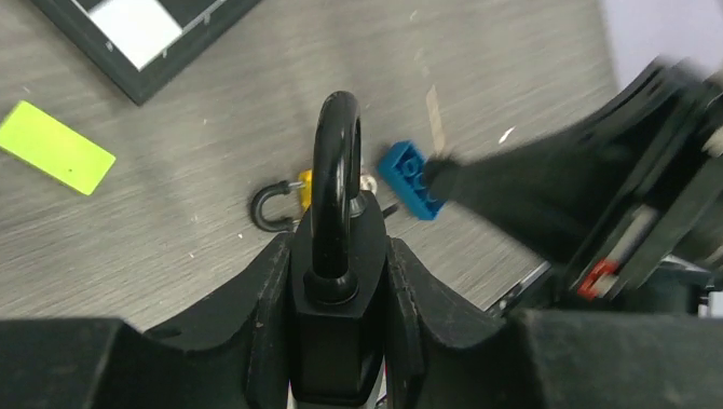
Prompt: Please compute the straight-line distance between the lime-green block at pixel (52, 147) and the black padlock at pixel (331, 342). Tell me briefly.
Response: roughly 19.5 centimetres

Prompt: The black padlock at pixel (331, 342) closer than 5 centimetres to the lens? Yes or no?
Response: No.

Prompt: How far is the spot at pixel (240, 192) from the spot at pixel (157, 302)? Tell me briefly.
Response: roughly 8.5 centimetres

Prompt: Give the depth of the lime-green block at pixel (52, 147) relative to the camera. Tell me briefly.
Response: I'd say 22.2 centimetres.

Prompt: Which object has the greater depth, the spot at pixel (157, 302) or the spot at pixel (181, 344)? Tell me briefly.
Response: The spot at pixel (157, 302) is the more distant one.

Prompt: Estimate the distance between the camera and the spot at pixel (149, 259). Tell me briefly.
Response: About 27.4 centimetres.

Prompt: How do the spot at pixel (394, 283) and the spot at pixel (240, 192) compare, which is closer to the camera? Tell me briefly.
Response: Going with the spot at pixel (394, 283).

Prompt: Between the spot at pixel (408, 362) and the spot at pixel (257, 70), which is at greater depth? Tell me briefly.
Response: The spot at pixel (257, 70) is further away.

